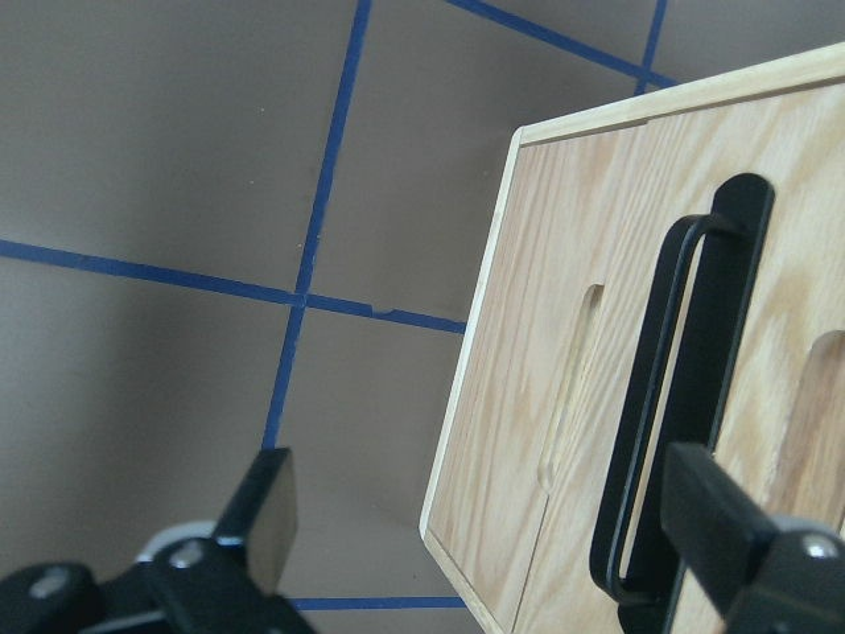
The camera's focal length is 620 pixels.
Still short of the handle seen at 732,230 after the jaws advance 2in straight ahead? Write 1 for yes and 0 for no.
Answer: 1
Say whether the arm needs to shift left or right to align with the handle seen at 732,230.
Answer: right
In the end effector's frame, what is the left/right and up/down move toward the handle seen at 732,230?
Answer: right by 4.1in / up by 2.1in
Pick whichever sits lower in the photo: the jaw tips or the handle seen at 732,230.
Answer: the jaw tips
